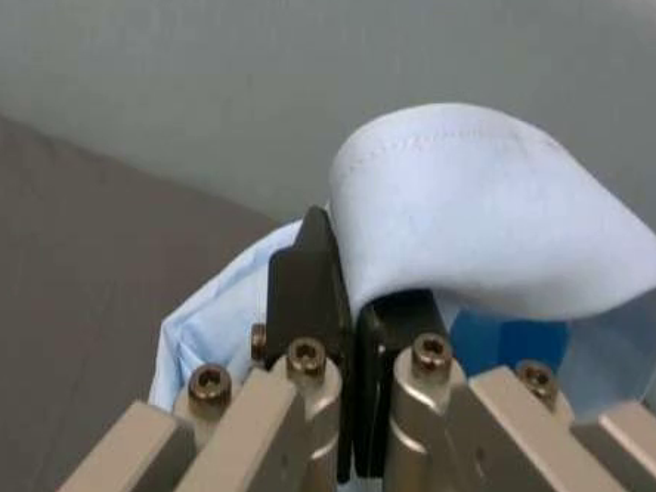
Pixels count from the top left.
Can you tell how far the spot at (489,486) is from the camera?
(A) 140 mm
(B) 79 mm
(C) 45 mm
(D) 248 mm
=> B
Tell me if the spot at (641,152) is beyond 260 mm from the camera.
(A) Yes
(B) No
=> A
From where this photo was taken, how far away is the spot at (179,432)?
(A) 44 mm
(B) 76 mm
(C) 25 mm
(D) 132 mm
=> B
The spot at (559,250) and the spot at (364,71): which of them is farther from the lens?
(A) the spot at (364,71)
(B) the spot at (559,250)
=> A
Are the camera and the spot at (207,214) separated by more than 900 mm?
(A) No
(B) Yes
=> A
